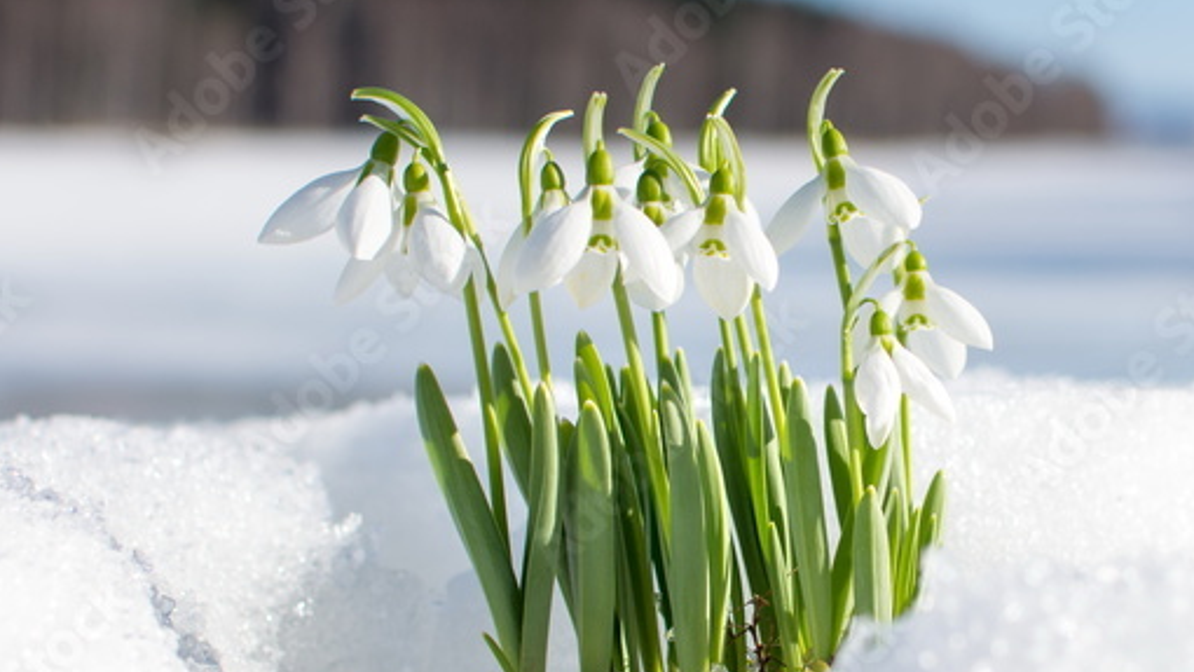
the snowdrop flower located at (598, 244) breadth (cm) = 2.5
the green leaf located at (541, 553) distance from the snowdrop flower located at (598, 244) (cm) = 6.5
